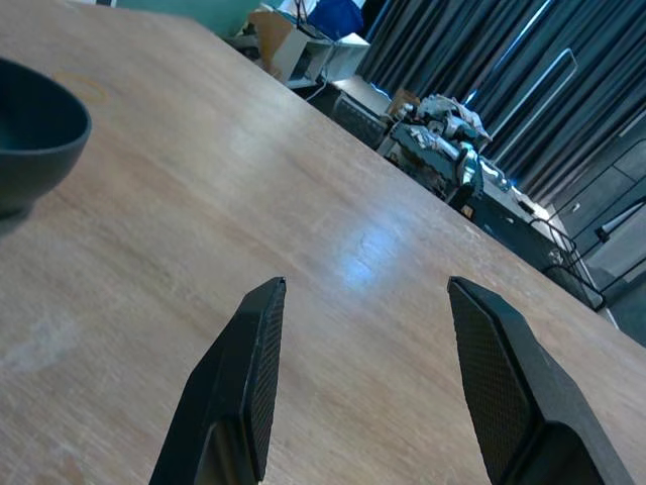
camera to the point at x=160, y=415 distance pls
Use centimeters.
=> I'd say 18.0 cm.
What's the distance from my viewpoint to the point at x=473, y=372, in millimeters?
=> Maybe 92 mm.
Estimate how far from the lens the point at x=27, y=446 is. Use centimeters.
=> I'd say 14.8 cm.
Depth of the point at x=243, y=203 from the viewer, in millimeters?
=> 339 mm, roughly.
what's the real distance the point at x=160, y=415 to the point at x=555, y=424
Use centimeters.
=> Around 16.6 cm, point to point.
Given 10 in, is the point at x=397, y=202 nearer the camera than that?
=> No.
